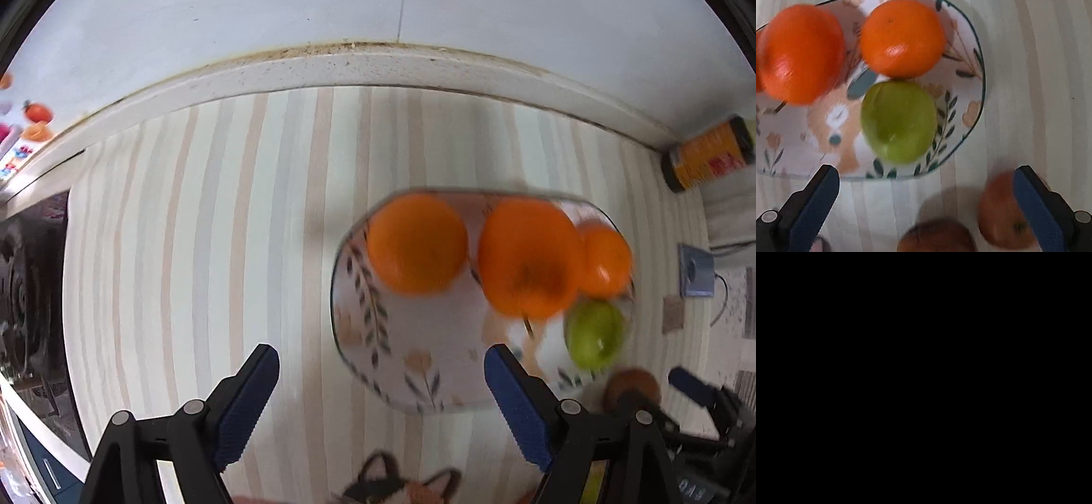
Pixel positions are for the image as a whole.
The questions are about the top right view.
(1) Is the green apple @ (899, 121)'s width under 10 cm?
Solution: Yep.
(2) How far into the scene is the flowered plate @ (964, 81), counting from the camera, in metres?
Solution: About 0.176 m.
